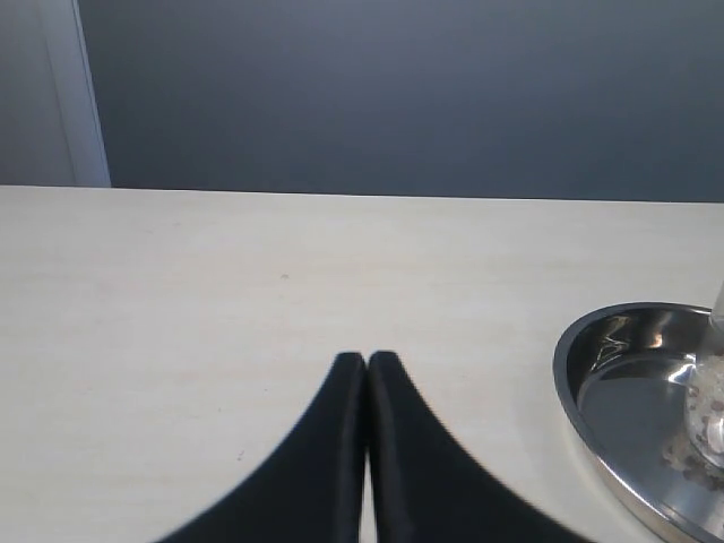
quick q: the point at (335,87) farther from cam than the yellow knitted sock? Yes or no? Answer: I don't see a yellow knitted sock.
Is the gap between the camera and the steel dish smaller than 0.3 metres? Yes or no? Answer: No
Between the point at (457,304) and the point at (629,216), how far is it? [meters] Answer: Roughly 0.316 metres
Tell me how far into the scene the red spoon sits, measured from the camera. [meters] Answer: No red spoon in view, so I can't say.
Distance of the point at (93,301) from the lens? [meters] Answer: Roughly 0.469 metres
